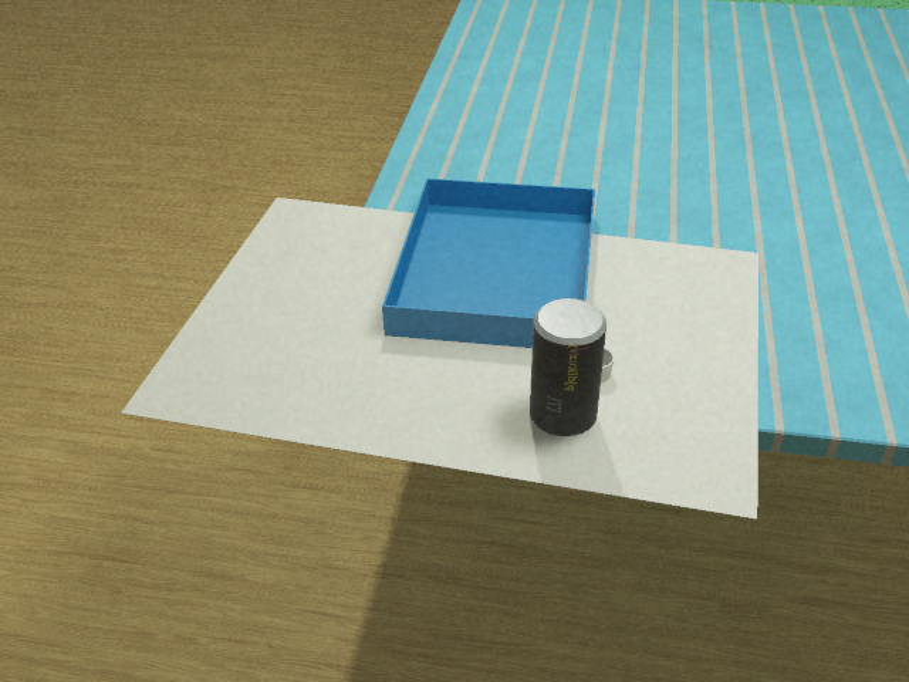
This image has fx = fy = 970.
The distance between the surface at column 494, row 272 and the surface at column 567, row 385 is 0.29 m.
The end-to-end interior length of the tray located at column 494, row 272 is 0.26 m.
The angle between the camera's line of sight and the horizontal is 40 degrees.
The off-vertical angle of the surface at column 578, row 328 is 90 degrees.
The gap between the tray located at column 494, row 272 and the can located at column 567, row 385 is 0.07 m.
